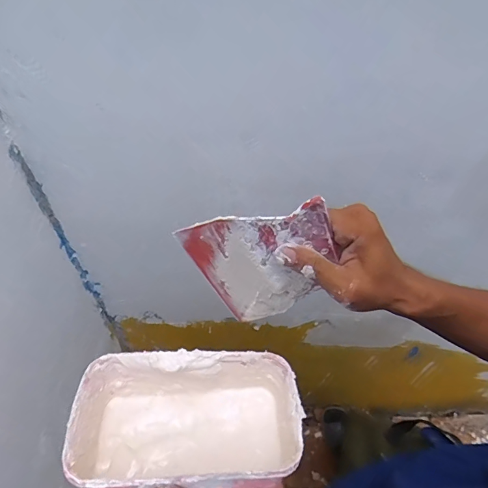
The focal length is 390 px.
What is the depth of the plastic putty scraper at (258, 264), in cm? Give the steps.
Edges: (185, 251), (327, 209)
Physical size ≈ 11.7 cm
Size in pixels = √((327 - 185)² + (251 - 209)²) = 148 px
Distance = focal length × physical size / size in pixels = 390 × 11.7 / 148 = 30.8 cm
